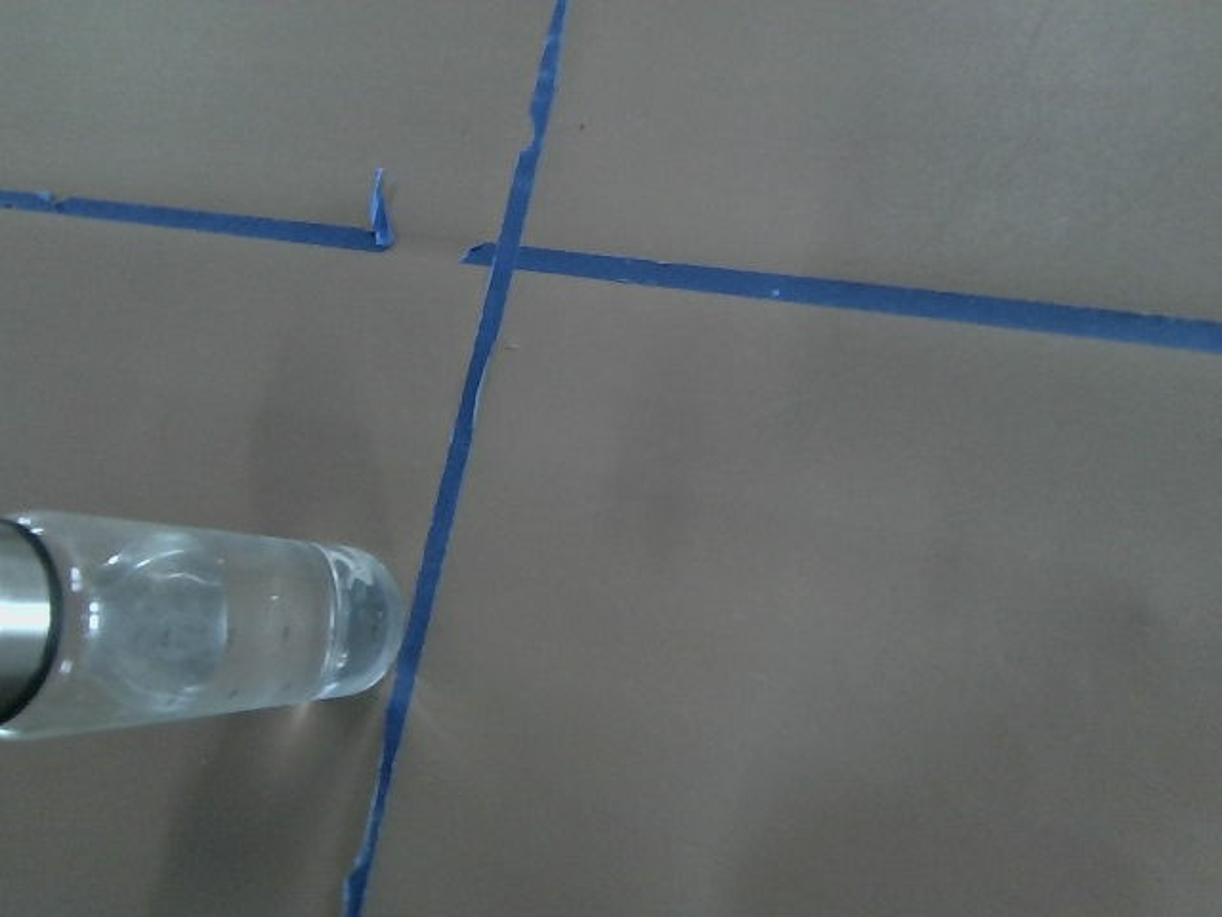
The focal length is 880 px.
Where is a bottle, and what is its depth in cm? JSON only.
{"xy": [134, 621], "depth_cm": 23.9}
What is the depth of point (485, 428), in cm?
35.7
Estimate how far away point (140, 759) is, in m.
0.39
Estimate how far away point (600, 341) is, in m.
0.35
